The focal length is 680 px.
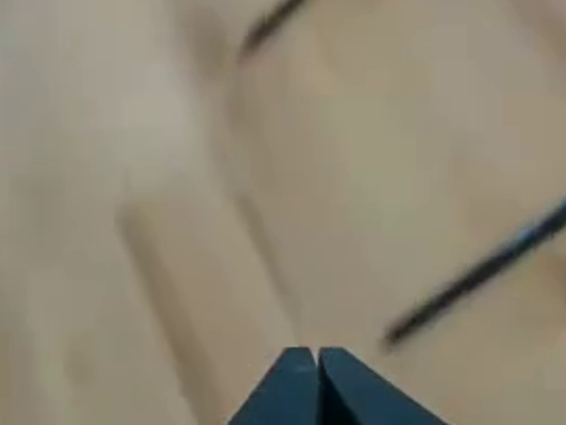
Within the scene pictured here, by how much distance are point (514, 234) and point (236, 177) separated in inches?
3.85

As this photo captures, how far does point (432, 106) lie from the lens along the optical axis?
24.5 centimetres

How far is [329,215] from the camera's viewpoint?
23.9cm

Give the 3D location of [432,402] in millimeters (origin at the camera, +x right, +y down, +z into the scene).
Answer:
(46, 59, 211)

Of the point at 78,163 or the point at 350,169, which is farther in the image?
the point at 78,163

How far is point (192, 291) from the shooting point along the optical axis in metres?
0.241

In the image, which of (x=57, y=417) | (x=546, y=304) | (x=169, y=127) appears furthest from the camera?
(x=169, y=127)

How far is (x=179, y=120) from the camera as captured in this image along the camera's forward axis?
0.872 feet

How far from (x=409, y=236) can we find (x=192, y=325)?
0.080 m

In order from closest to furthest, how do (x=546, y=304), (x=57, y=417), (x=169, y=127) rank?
(x=546, y=304) < (x=57, y=417) < (x=169, y=127)

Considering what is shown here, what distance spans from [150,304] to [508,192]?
0.128 metres

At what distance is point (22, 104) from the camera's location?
0.286 meters

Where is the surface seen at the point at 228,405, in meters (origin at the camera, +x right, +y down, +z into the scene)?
(-0.018, 0.064, 0.224)

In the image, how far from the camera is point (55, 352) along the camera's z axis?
24.4 centimetres

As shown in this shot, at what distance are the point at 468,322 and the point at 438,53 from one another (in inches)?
3.85

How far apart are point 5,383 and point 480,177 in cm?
18.4

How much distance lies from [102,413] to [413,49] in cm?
17.0

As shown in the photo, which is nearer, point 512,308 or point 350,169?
point 512,308

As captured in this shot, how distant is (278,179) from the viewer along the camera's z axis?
9.76 inches

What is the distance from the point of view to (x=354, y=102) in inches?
9.93

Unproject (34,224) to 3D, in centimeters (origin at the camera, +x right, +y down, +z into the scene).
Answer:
(-9.7, 0.5, 26.4)

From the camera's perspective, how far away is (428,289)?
22.3cm

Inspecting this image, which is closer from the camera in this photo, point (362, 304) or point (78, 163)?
point (362, 304)
